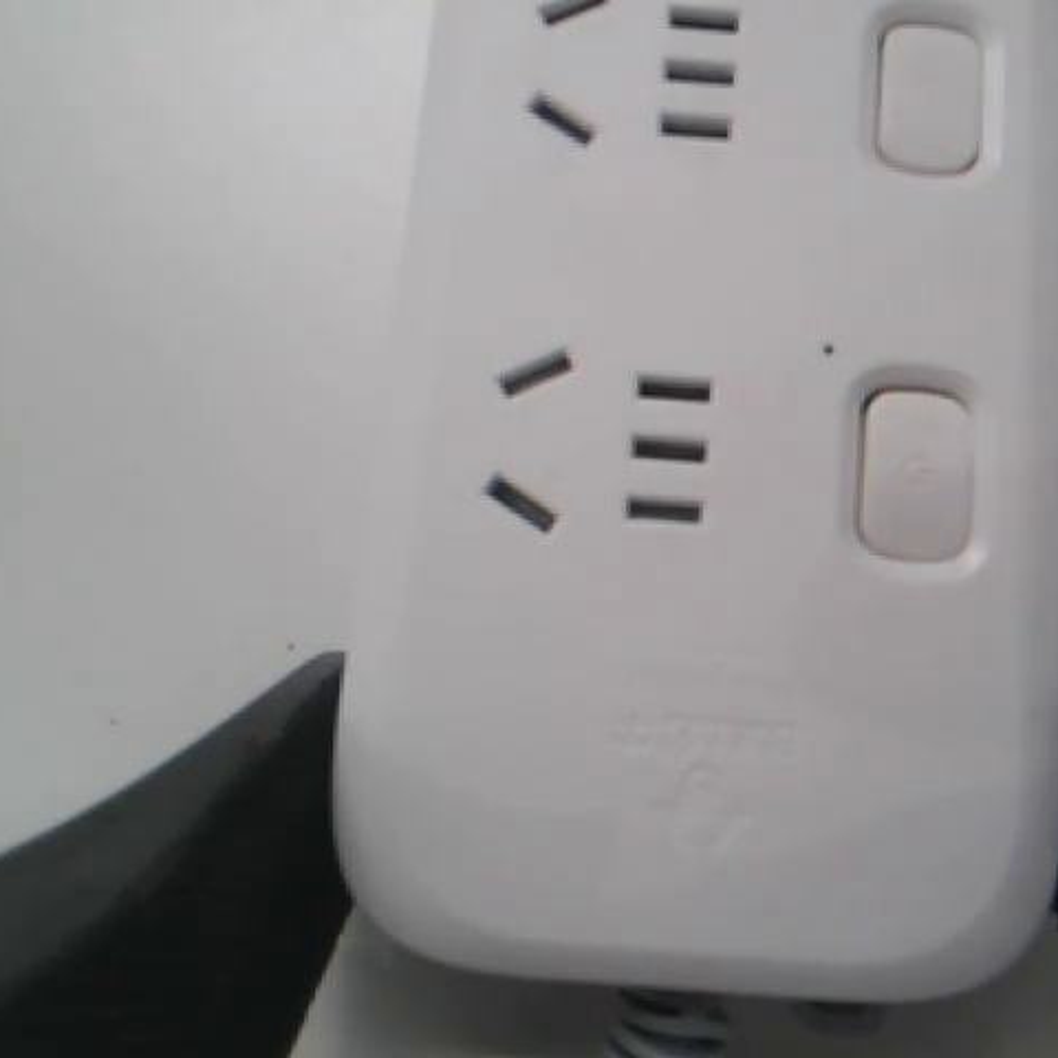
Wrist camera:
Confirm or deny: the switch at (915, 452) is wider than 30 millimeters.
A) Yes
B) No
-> B
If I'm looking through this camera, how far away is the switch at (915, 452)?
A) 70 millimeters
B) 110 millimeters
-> B
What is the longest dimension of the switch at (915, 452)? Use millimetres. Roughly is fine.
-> 17 millimeters
